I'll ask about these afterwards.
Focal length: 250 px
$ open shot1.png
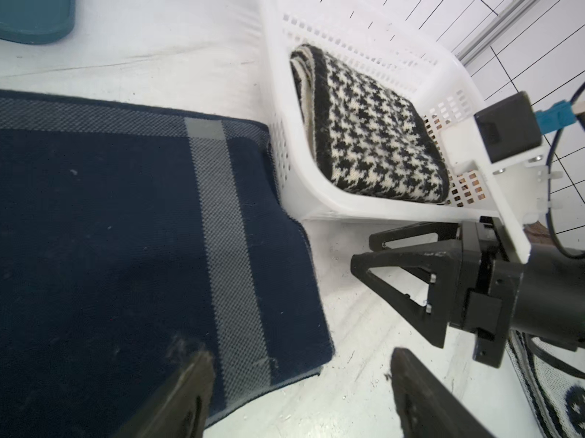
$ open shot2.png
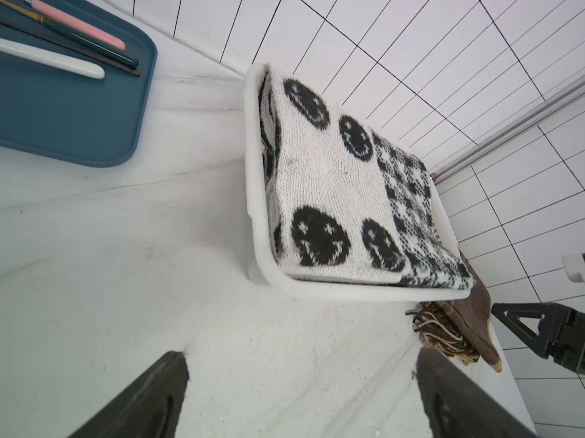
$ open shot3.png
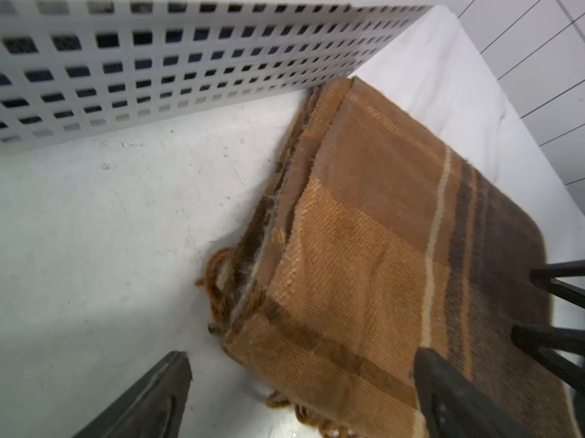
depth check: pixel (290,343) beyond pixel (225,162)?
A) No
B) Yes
A) No
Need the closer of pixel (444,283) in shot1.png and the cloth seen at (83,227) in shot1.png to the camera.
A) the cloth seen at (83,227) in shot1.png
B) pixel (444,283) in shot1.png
A) the cloth seen at (83,227) in shot1.png
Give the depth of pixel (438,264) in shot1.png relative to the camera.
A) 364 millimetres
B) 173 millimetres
B) 173 millimetres
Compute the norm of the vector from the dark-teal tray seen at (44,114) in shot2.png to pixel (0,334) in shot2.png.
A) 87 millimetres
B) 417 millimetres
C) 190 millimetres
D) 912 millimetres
C) 190 millimetres
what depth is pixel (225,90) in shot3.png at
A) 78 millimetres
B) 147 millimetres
B) 147 millimetres
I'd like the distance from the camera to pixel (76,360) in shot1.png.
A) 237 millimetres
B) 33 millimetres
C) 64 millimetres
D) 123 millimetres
D) 123 millimetres
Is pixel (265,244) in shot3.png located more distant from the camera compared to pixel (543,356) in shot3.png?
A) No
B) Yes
A) No
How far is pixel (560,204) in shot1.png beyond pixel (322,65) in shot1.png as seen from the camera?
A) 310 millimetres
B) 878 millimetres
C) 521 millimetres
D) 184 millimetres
A) 310 millimetres
